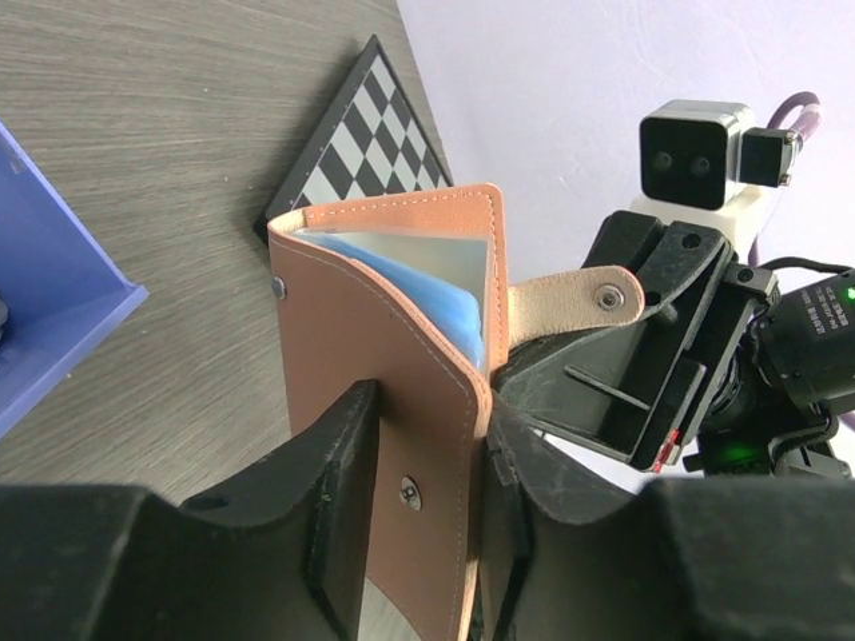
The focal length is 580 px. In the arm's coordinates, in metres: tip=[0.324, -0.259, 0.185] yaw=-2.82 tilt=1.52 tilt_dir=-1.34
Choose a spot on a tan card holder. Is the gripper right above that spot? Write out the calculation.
Tan card holder: pixel (362, 334)
Spot straight below the gripper: (32, 490)
Error right in the image ≈ -0.021 m (measured parallel to the ground, though from here the point appears right of the landing spot)
Error up in the image ≈ 0.008 m
Image right, in the arm's axes = (cos(yaw), sin(yaw)) = (cos(-2.82), sin(-2.82)) = (-0.949, -0.316)
Image up, in the arm's axes = (-sin(yaw), cos(yaw)) = (0.316, -0.949)
Move = error right × image right + error up × image up = -0.021 × (-0.949, -0.316) + 0.008 × (0.316, -0.949) = (0.022, -0.001) m
Goal = tip + move = (0.324, -0.259) + (0.022, -0.001) = (0.346, -0.260) m
Length of the move = √(0.022² + (-0.001)²) = 0.022 m
Lined up (within 0.02 m)? 0.022 ≥ 0.02, so no
